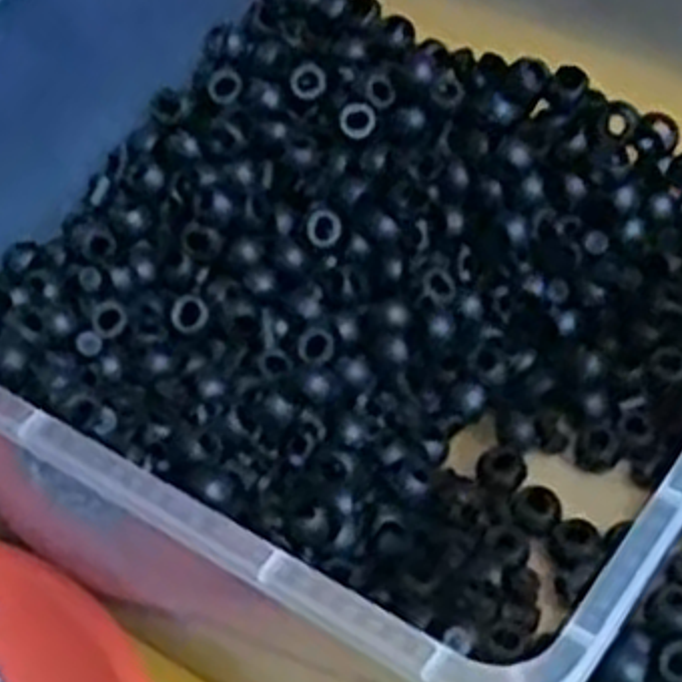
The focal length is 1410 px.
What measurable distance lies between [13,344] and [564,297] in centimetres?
20.6

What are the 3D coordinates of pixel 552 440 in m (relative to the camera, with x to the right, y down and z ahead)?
(0.076, 0.036, 0.508)

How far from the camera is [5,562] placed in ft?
1.548

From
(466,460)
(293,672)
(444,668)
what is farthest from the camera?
(466,460)

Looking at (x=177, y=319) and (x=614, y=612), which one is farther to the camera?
(x=177, y=319)

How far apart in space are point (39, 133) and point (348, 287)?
128 millimetres

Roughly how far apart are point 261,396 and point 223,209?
0.269 ft

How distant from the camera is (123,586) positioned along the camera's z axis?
18.92 inches

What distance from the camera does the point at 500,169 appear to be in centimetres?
53.4

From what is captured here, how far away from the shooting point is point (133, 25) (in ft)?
1.771

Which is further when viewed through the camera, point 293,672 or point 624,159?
point 624,159

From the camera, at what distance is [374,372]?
20.58 inches

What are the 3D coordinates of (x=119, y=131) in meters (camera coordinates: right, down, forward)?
(-0.087, -0.082, 0.552)

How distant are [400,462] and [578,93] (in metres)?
0.159

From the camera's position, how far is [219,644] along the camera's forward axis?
1.534 feet

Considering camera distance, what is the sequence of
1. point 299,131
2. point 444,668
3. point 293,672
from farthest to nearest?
point 299,131, point 293,672, point 444,668

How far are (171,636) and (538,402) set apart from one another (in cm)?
15.8

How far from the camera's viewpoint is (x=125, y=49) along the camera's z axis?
0.541 meters

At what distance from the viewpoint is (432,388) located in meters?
0.527

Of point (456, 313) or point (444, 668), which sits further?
point (456, 313)

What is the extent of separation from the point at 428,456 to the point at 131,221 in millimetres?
147

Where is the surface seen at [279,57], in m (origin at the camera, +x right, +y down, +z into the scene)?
(-0.025, -0.115, 0.571)

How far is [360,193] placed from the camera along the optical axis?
0.549 metres
